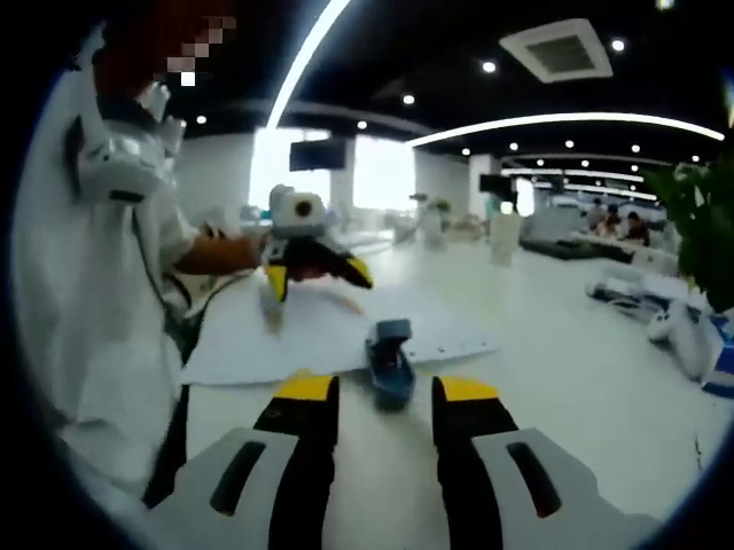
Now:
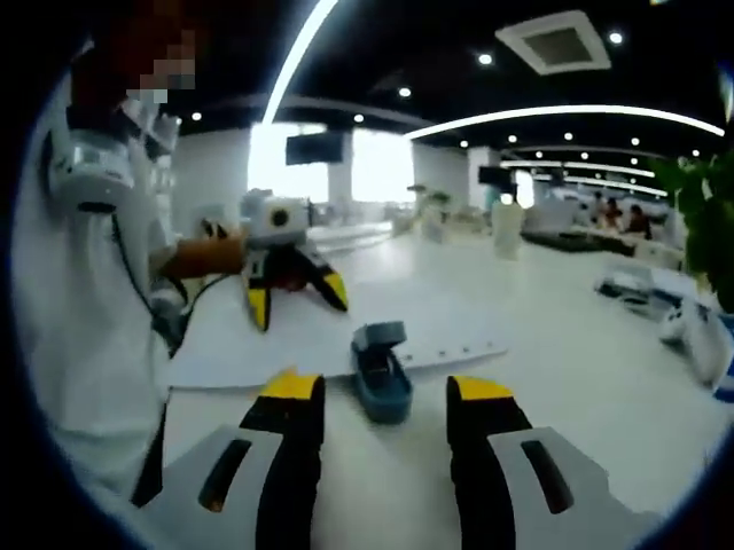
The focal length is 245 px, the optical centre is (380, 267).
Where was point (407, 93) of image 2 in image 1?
[411, 100]
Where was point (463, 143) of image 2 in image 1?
[465, 151]
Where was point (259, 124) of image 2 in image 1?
[264, 129]
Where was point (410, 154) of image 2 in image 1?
[412, 161]
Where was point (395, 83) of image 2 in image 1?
[398, 90]
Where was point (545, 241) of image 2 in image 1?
[543, 248]
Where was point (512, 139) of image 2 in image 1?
[513, 146]
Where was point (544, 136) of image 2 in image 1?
[545, 144]
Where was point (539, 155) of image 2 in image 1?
[540, 163]
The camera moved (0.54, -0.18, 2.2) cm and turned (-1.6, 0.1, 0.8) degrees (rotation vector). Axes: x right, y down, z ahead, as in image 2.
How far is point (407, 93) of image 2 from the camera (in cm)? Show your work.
Same point in image 1: (411, 100)
Lens distortion: too large to triangulate
Depth ≈ 333.3 cm
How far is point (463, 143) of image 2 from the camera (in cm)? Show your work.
Same point in image 1: (465, 151)
Lens distortion: too large to triangulate
Depth ≈ 561.6 cm
